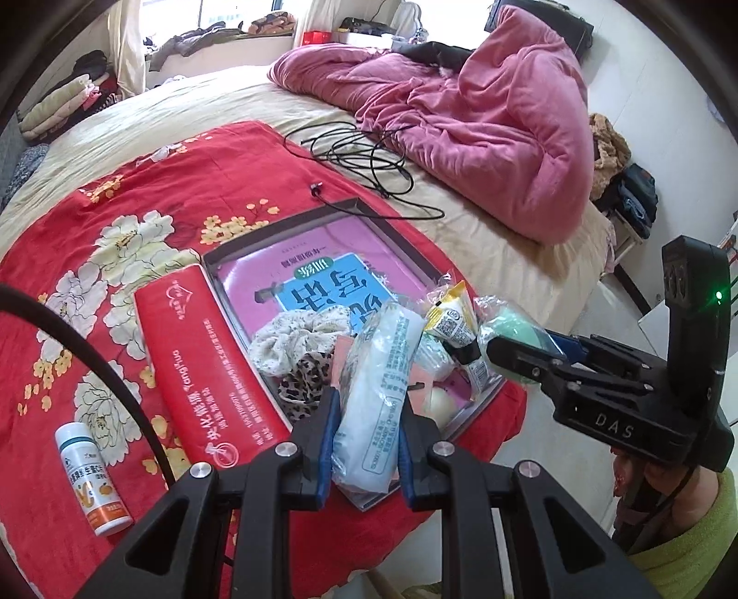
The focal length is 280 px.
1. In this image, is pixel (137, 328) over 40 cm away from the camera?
Nope
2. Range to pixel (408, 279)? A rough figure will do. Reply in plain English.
35 cm or so.
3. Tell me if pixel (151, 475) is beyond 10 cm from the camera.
Yep
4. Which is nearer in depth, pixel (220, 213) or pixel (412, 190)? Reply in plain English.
Pixel (220, 213), I think.
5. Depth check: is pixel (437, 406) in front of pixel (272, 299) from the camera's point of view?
Yep
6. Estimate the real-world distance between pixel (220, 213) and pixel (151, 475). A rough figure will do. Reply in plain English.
About 35 cm, straight-line.
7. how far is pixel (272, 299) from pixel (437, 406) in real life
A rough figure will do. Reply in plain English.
Roughly 20 cm in a straight line.
